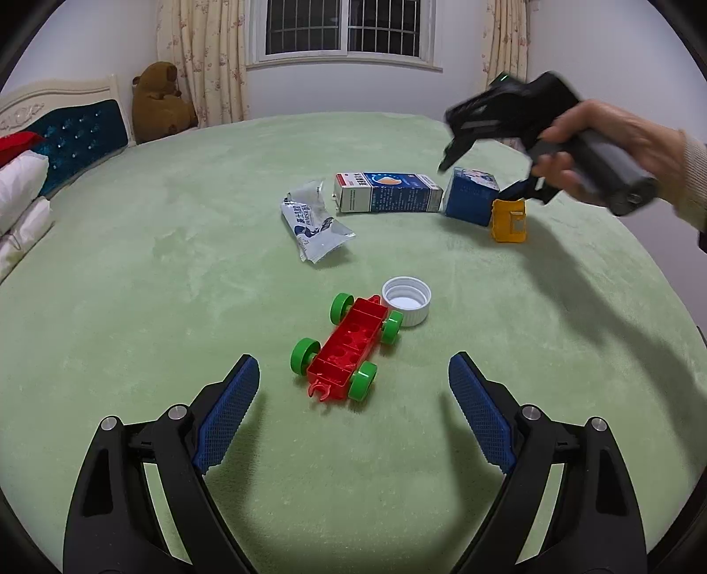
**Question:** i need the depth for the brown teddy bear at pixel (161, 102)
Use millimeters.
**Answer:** Its depth is about 1238 millimeters.

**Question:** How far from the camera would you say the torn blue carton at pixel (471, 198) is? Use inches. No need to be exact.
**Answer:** Close to 10 inches.

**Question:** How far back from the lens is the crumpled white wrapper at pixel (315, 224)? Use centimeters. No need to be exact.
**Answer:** Estimated at 24 centimeters.

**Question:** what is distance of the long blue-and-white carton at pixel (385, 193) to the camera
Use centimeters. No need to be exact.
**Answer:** That's 27 centimeters.

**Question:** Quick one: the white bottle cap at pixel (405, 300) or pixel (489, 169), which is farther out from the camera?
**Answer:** It would be pixel (489, 169).

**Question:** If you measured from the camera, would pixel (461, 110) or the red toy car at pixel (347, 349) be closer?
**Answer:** Should be the red toy car at pixel (347, 349).

